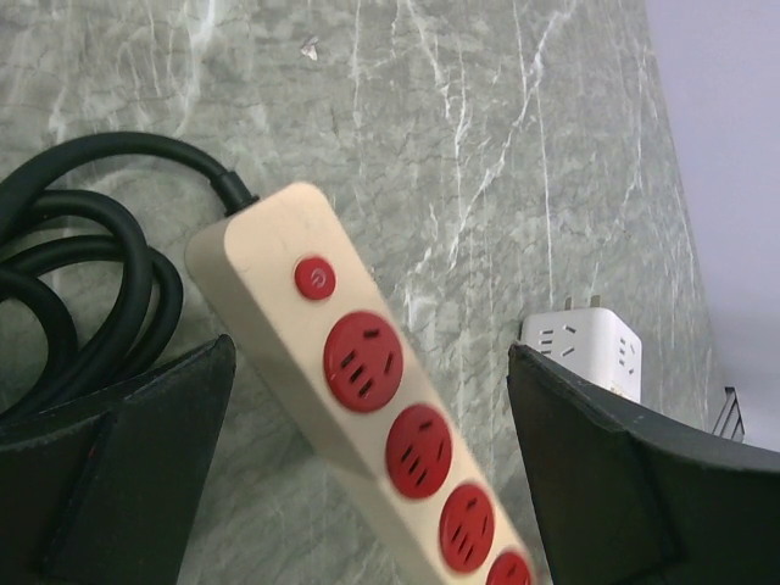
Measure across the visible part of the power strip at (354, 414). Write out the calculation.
True span ≈ 5.1 cm
Opposite edges: (309, 440), (425, 374)
Apparent span = √((425 − 309)² + (440 − 374)²) = 133 px
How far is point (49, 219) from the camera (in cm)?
12.8
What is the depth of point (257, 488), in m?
0.170
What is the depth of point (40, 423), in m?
0.082
